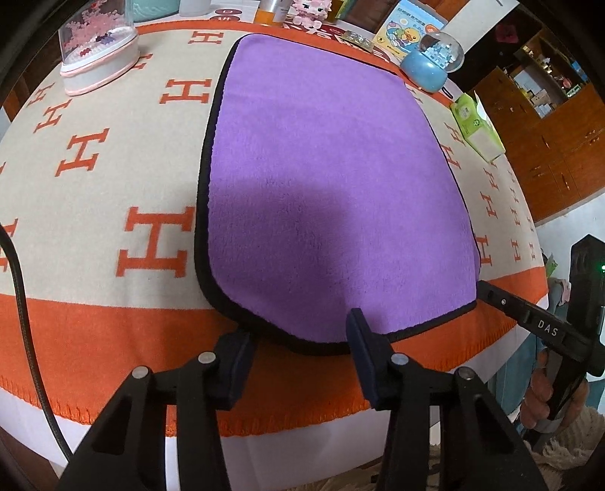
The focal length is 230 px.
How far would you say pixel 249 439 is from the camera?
0.338 feet

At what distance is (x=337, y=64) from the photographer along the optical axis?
240 millimetres

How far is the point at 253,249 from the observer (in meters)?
0.13

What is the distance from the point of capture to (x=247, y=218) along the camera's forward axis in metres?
0.14

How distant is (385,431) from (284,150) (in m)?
0.23

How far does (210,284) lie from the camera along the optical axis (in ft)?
0.39

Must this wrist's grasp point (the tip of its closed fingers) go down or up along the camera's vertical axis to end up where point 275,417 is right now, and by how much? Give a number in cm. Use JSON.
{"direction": "down", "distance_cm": 6.0}

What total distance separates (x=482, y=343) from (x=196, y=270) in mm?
289

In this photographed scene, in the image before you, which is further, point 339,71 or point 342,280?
point 339,71

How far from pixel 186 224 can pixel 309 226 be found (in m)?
0.08

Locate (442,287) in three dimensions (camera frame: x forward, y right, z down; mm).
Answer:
(181, 128, 28)

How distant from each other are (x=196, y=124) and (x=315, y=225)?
0.12 metres

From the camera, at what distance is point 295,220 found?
14.8 centimetres

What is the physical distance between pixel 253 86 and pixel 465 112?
43.9cm

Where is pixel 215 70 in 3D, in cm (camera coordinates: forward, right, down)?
(17.4, -9.0, -19.5)

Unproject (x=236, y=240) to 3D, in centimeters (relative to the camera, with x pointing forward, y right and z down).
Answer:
(13.2, -3.7, -0.9)

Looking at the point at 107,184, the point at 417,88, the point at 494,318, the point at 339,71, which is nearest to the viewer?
the point at 107,184

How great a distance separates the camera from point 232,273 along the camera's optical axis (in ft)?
0.41

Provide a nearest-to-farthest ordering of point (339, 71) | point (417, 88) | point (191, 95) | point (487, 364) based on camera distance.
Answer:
point (191, 95)
point (487, 364)
point (339, 71)
point (417, 88)

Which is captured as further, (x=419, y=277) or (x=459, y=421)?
(x=419, y=277)

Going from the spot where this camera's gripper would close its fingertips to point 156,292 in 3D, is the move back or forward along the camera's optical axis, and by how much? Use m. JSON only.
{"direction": "back", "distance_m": 0.019}

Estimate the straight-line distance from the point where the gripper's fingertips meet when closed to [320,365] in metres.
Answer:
0.04

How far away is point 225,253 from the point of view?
12.7 cm

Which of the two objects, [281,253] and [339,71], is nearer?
[281,253]

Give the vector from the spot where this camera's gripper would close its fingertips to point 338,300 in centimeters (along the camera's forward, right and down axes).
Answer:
(1.3, 2.4, -0.7)

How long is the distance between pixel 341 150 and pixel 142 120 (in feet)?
0.57

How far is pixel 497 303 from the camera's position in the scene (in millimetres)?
160
